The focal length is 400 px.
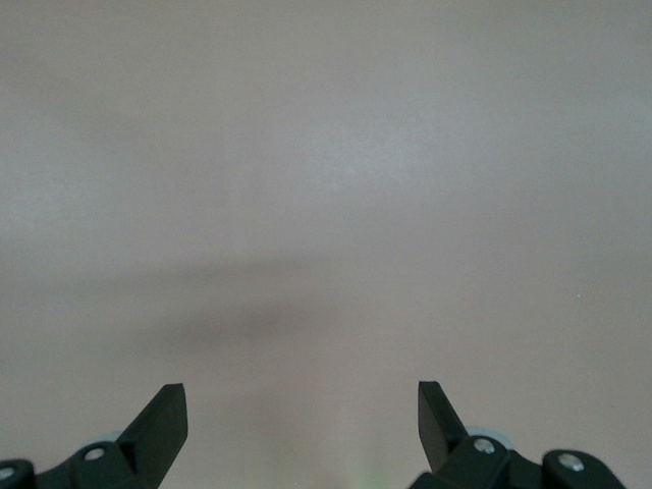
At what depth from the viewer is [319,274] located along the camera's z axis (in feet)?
2.149

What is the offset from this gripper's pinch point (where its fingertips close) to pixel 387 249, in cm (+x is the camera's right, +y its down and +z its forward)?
(10.8, -5.5, 48.9)

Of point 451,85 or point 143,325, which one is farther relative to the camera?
point 143,325

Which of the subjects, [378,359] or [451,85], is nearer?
[451,85]

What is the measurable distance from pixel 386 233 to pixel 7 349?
66.6 centimetres

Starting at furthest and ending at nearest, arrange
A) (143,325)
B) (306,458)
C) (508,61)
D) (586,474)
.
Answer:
1. (306,458)
2. (143,325)
3. (508,61)
4. (586,474)

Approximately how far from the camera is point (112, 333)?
0.658 metres

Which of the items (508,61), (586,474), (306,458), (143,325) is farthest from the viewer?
(306,458)

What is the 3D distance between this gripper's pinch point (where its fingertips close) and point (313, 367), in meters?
0.535

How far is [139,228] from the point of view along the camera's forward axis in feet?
2.087

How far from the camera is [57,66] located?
598mm

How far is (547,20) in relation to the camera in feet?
1.989

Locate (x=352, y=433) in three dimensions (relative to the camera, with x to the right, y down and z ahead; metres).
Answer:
(0.043, 0.333, 0.696)

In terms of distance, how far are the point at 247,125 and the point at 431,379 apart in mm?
526

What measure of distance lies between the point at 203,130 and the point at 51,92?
0.238 meters

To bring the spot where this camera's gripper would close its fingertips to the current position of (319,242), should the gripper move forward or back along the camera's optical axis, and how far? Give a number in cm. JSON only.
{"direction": "forward", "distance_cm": 48.4}

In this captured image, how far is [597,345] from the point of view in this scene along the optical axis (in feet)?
2.247

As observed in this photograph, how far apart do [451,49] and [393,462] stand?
0.707 metres

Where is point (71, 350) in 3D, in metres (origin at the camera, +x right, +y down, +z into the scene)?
(-0.434, 0.178, 0.661)

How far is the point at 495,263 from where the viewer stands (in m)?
0.659

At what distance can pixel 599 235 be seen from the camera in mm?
657

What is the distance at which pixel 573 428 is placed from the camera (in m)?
0.706

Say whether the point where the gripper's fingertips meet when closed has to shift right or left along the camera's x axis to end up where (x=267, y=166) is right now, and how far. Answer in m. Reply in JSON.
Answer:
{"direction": "left", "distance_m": 0.087}

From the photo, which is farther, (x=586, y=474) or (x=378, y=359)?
(x=378, y=359)

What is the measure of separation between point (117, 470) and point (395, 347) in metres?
0.612

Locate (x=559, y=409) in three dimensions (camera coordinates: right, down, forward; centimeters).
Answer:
(41.5, 29.2, 70.0)

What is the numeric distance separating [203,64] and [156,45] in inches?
2.98
